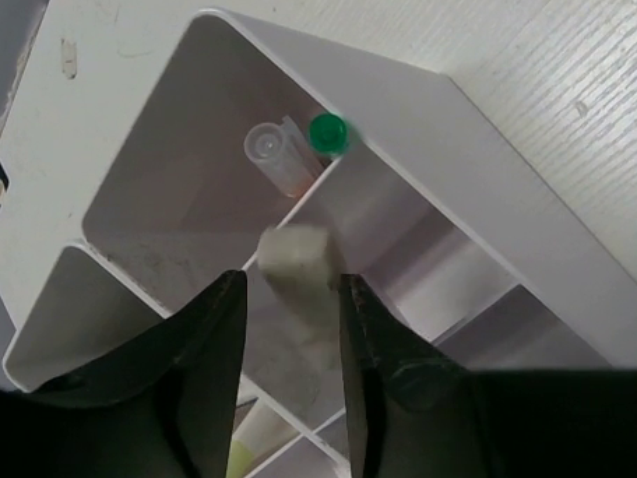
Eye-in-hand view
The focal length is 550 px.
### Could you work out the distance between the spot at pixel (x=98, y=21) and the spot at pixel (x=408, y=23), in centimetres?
25.1 centimetres

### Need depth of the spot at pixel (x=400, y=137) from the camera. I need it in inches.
5.8 inches

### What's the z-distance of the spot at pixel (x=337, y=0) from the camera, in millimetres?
266 millimetres

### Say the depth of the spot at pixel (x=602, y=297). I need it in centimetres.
16.9 centimetres

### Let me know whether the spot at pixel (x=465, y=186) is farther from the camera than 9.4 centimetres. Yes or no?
Yes

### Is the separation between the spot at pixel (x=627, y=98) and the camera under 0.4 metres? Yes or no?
Yes

